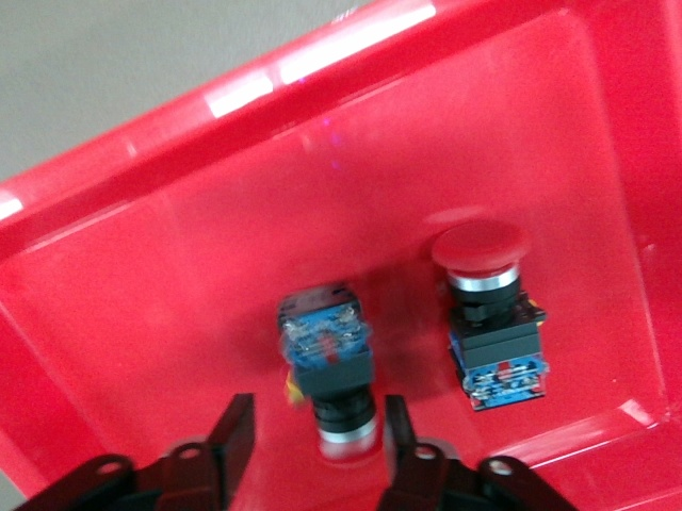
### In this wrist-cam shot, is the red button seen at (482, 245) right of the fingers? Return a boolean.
True

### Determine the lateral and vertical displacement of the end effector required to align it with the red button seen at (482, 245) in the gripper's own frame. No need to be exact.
7 centimetres to the right, 7 centimetres up

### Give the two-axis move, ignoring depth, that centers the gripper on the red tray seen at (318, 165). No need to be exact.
0 centimetres to the left, 10 centimetres up

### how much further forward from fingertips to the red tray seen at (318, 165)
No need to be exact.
2 centimetres

